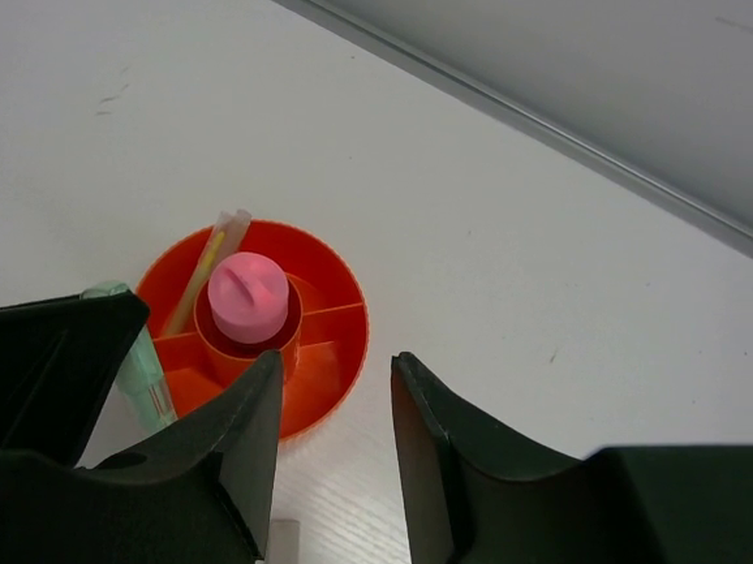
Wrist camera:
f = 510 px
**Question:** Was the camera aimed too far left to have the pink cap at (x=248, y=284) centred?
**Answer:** no

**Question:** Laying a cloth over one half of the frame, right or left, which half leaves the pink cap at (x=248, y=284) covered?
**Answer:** left

